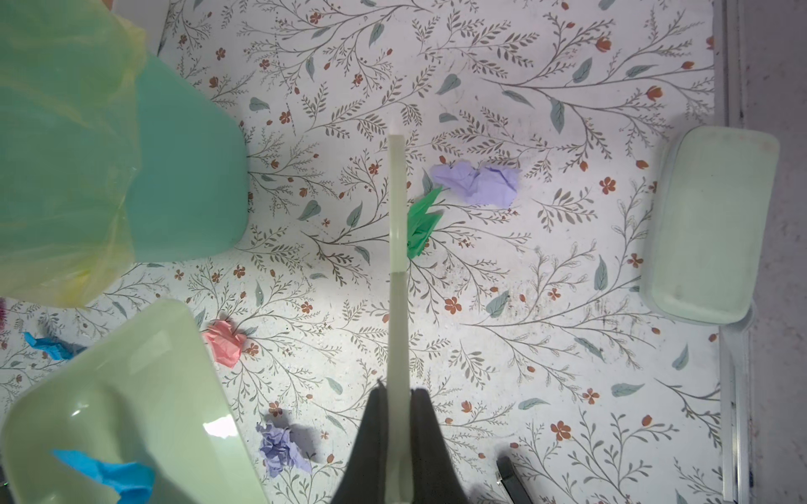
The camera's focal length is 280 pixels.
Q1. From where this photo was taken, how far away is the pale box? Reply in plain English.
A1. From where the picture was taken, the pale box is about 0.249 m away.

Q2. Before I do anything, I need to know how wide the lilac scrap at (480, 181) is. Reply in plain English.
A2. Width-wise, the lilac scrap at (480, 181) comes in at 0.041 m.

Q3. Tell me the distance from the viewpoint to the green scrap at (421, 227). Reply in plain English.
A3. The z-distance from the camera to the green scrap at (421, 227) is 0.327 m.

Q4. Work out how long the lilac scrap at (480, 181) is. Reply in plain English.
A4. In the real world, the longest dimension of the lilac scrap at (480, 181) is about 0.095 m.

